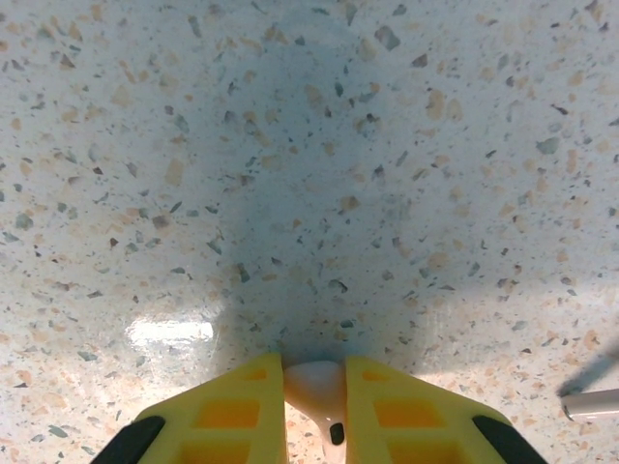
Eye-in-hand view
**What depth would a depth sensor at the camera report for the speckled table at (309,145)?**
~7.7 cm

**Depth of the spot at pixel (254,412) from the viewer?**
~7.0 cm

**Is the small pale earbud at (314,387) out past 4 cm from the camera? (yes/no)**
Yes

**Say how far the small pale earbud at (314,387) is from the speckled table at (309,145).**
~5.4 cm

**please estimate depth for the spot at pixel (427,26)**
~7.0 cm

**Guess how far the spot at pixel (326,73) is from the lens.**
~7.2 cm

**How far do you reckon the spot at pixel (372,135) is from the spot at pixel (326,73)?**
~1.5 cm

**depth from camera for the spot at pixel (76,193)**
~7.9 cm

